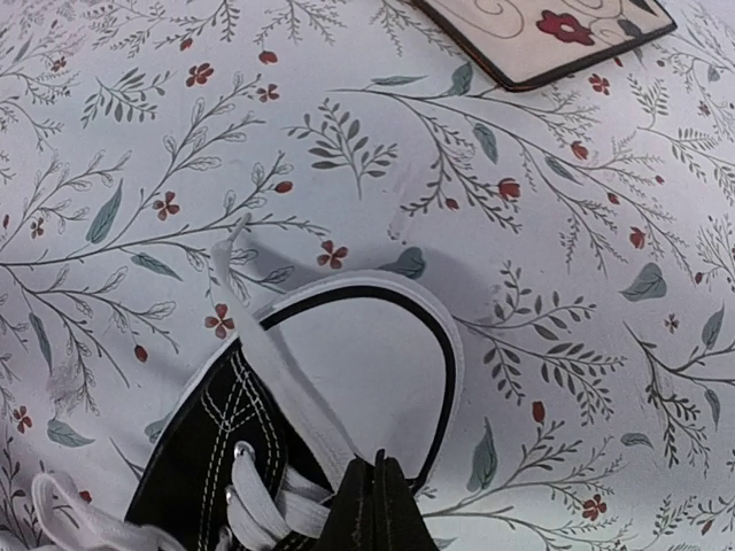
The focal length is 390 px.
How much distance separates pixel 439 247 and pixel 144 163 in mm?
150

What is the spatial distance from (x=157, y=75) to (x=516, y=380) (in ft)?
0.80

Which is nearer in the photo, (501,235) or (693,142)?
(501,235)

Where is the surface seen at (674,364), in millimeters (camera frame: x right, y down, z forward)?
(160, 48, 158)

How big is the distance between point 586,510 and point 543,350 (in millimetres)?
84

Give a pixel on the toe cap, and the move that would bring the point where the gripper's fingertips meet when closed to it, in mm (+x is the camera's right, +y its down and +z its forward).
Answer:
[368, 367], offset (-2, -17, 51)

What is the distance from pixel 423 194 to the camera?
171mm

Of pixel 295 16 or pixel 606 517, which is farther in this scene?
pixel 295 16

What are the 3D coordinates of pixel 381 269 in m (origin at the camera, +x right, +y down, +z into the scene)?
(0.005, -0.002, 0.163)

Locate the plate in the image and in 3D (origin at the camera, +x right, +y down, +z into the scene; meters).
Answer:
[540,35], at (0.100, -0.140, 0.186)

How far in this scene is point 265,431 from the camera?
0.428 feet

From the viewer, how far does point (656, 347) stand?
16.0cm

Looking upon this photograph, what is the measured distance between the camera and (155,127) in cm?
17.5

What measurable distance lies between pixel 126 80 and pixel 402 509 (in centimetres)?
24.7

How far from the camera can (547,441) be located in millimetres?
149

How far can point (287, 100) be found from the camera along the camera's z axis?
18.0 centimetres

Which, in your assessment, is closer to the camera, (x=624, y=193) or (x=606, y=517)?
(x=606, y=517)

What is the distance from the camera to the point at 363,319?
150 mm

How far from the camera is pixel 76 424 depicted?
0.463 feet
